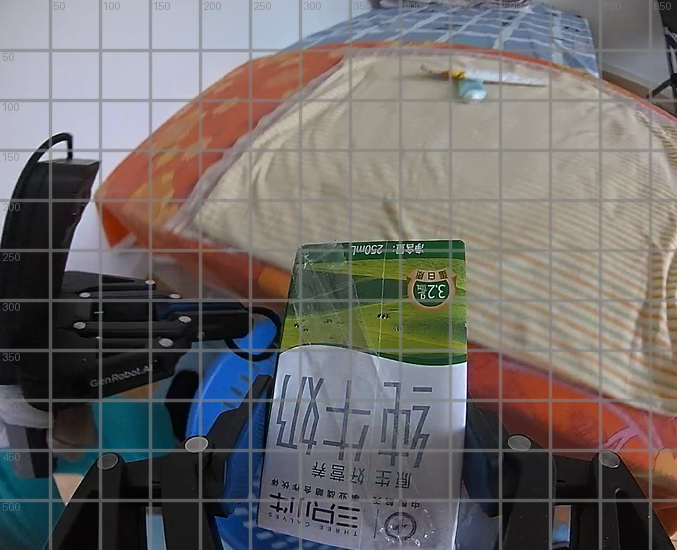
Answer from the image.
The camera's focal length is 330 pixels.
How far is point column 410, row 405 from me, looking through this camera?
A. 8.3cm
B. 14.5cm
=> A
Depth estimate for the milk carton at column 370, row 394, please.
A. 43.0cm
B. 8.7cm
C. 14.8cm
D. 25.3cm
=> B
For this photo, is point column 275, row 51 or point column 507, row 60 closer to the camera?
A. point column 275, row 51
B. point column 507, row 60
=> B
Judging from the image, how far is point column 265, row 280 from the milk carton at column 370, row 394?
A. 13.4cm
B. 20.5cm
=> B
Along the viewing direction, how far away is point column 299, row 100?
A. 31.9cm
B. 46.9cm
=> B
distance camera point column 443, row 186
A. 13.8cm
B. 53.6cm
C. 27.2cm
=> C
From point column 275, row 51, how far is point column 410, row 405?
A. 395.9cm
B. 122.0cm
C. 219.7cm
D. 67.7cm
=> B
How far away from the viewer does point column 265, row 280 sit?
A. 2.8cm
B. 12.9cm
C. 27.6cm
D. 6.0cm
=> C
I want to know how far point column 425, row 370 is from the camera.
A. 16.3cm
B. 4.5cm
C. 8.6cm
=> C
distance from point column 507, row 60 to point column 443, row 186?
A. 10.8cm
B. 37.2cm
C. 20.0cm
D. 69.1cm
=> B
